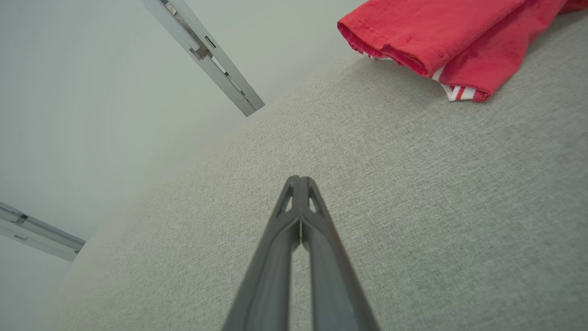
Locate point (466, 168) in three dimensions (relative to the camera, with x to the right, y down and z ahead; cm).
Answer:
(11.6, 0.2, 15.2)

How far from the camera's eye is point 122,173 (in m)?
0.818

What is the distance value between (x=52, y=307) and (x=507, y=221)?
69.8cm

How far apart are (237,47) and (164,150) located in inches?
16.91

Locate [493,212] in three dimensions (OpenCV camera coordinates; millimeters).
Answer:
(116, 27, 131)

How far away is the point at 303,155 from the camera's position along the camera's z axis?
248 millimetres

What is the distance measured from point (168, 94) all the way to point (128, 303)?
58.4 cm

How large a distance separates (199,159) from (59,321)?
0.353 meters

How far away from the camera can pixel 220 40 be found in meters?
0.614

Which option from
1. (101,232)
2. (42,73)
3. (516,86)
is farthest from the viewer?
(42,73)

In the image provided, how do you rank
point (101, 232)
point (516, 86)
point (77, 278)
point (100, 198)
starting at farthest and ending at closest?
point (100, 198)
point (101, 232)
point (77, 278)
point (516, 86)

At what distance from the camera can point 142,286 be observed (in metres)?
0.272

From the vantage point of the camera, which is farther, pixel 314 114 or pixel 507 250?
pixel 314 114

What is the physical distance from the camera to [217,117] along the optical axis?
745mm

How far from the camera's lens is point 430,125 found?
18.6cm

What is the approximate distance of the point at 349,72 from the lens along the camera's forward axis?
315mm

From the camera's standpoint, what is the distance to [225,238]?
0.237 m

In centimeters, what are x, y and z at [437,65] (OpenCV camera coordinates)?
(10.9, -7.6, 17.3)

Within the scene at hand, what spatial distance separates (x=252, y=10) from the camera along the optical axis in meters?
0.580

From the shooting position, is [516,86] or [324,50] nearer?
[516,86]

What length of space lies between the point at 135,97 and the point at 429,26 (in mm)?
760

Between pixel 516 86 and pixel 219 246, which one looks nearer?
pixel 516 86

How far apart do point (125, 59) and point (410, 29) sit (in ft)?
2.333
